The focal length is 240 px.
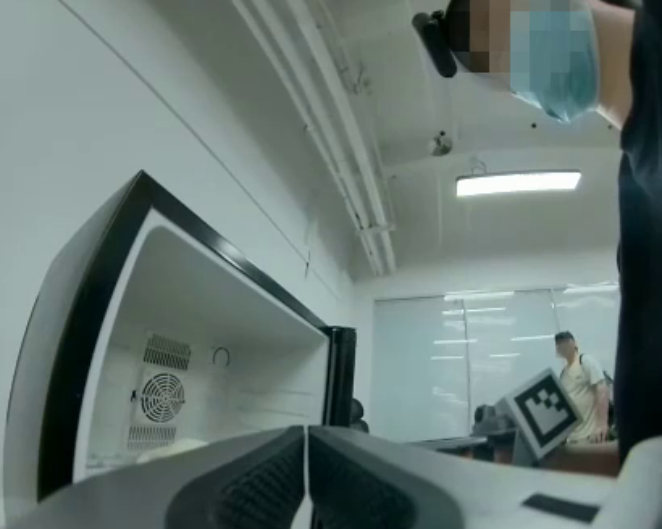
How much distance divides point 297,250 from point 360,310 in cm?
155.4

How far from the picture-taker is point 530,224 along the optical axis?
2887mm

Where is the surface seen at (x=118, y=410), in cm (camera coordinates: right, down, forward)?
(-30.0, 19.6, 23.0)

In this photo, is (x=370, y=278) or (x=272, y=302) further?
(x=370, y=278)

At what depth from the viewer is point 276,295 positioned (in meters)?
0.305

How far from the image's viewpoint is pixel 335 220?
2.793 metres

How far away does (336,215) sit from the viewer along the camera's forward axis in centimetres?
287.3

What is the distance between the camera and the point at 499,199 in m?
2.759

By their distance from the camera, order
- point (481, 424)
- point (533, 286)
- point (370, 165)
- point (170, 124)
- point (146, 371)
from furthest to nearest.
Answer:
point (533, 286) → point (370, 165) → point (170, 124) → point (146, 371) → point (481, 424)

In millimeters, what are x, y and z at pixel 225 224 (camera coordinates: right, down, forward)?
(-541, -217, 1201)

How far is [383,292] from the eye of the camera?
10.353 feet

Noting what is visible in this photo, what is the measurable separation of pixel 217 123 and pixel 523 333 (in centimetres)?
343.3

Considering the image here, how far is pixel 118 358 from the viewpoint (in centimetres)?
25.5

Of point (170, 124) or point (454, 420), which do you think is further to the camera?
point (454, 420)

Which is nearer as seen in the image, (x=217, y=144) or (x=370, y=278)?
(x=217, y=144)

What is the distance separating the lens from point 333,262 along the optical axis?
8.645ft

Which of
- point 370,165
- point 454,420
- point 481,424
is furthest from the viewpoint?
point 454,420

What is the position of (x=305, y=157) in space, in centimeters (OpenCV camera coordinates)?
(-22.0, -100.4, 222.2)

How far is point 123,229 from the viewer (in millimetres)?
137

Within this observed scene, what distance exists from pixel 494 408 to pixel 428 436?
277.8 centimetres

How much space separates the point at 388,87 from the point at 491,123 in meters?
1.051

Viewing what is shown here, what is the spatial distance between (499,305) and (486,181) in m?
1.508

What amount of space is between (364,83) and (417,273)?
7.324 ft
